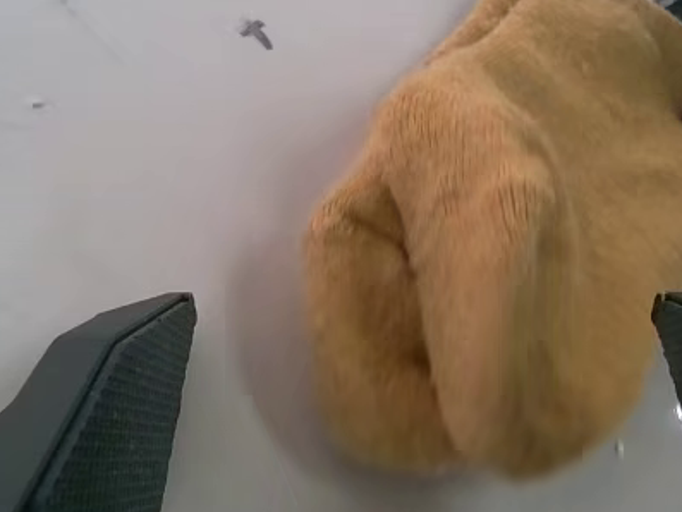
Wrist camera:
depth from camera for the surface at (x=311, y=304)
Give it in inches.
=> Around 4.4 inches.
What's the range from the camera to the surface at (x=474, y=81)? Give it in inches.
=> Depth: 5.2 inches.
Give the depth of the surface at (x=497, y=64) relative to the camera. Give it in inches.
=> Somewhere near 6.1 inches.
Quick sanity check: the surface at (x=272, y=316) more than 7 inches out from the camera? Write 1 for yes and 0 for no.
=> 0
